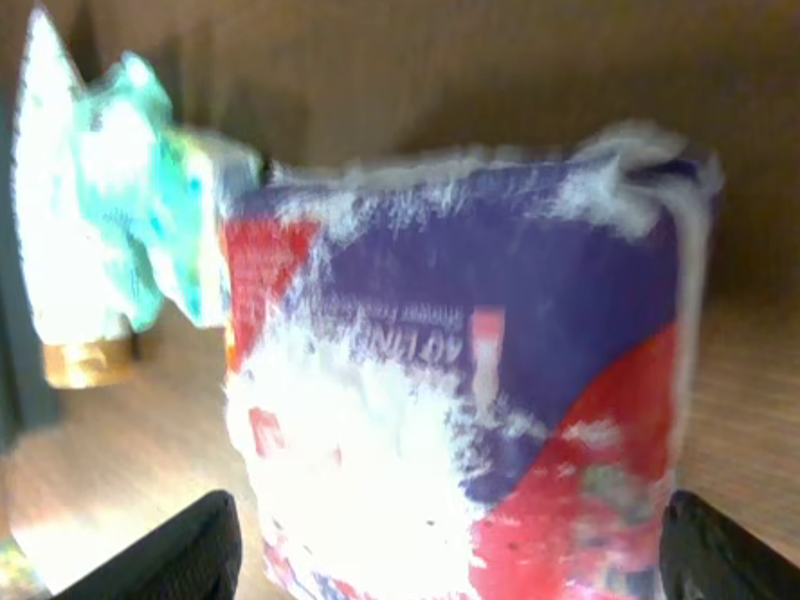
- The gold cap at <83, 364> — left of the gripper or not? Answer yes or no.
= yes
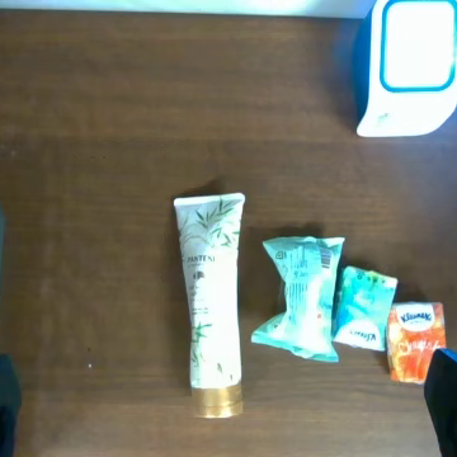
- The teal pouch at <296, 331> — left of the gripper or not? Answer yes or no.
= no
